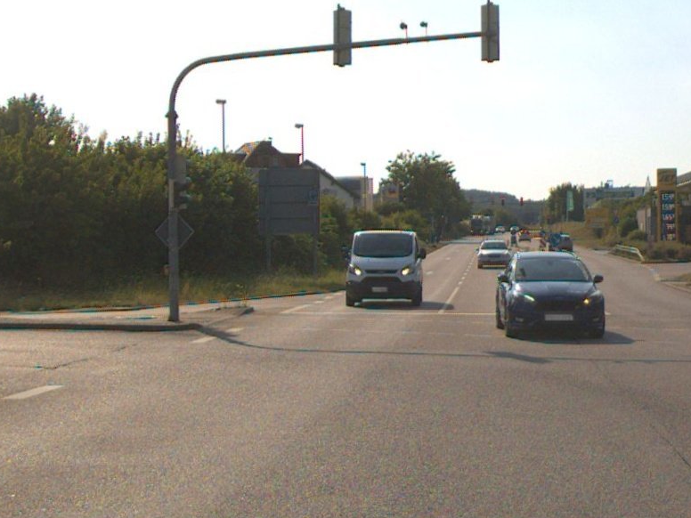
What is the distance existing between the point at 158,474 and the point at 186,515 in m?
1.61

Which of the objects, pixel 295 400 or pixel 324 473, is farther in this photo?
pixel 295 400

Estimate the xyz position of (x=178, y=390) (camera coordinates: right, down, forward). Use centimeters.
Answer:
(-183, 139, 1633)

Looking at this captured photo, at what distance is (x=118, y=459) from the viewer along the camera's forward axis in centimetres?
1087

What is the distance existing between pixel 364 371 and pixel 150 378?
273 cm

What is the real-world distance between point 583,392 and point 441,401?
205cm

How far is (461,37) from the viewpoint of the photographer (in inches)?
1176

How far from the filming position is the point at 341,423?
43.1ft

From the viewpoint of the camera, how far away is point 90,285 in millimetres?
49137

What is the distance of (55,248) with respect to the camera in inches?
1929

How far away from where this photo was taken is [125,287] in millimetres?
46112

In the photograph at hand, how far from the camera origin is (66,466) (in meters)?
10.7

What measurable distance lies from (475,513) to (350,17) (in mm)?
23254

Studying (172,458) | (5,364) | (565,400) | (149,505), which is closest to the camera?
(149,505)

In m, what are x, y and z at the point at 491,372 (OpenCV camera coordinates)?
(1.89, 1.41, 18.60)

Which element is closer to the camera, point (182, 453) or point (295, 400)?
point (182, 453)

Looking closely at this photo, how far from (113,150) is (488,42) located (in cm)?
2877

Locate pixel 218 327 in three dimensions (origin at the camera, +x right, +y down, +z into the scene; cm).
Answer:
(-247, 128, 2895)

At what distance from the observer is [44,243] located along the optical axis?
159ft

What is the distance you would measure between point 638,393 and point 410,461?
571 centimetres

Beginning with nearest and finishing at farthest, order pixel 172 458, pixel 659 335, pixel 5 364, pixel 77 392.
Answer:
pixel 172 458 < pixel 77 392 < pixel 5 364 < pixel 659 335

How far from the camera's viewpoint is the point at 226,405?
14.6 meters
